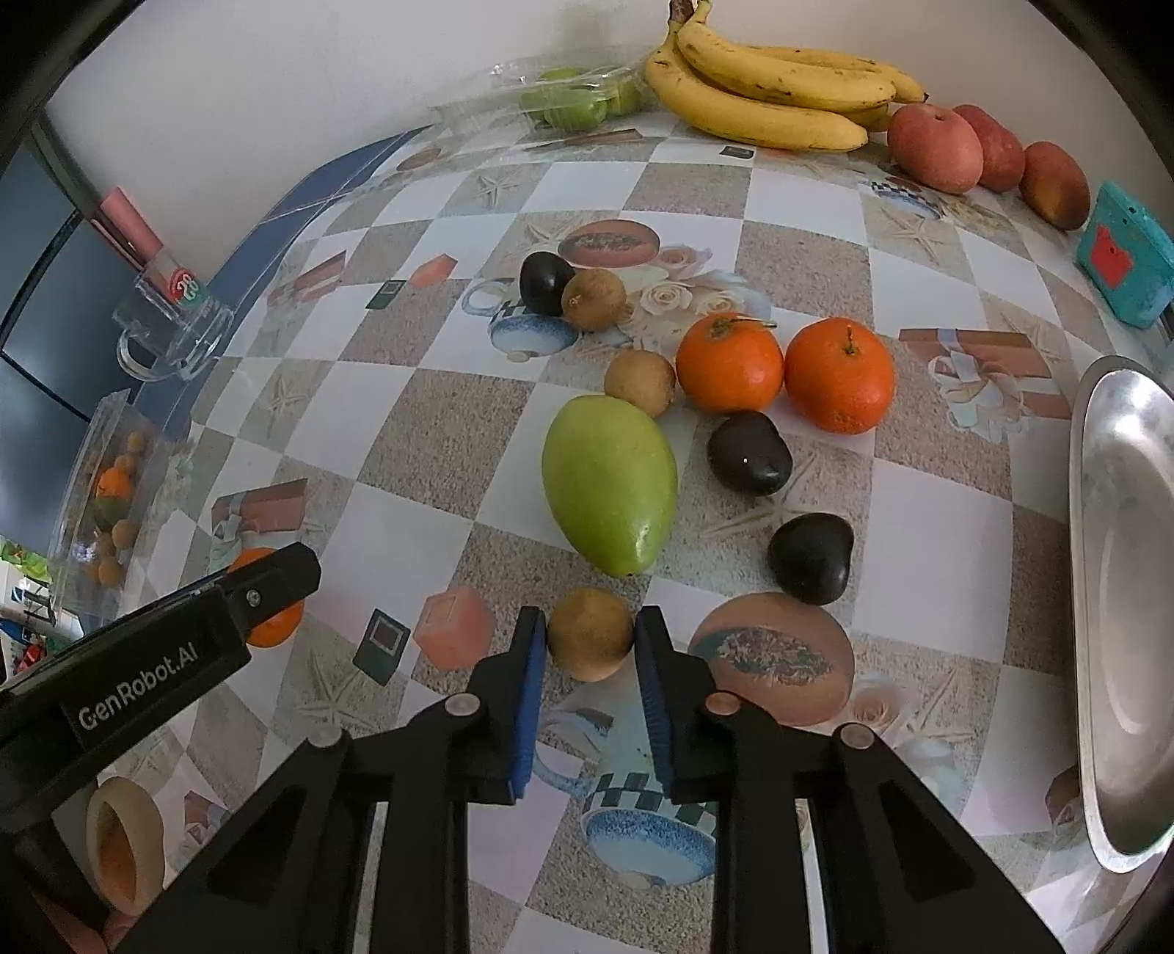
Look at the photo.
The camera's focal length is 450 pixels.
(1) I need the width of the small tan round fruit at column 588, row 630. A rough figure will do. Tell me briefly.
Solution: 1 in wide.
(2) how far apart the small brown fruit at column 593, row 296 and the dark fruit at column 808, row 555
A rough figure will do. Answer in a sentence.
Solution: I get 5 in.
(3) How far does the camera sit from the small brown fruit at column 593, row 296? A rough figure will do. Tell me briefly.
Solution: About 6 in from the camera.
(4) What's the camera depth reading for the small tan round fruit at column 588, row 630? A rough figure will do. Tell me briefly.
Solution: 5 in.
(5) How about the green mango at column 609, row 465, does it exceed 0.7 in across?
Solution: Yes.
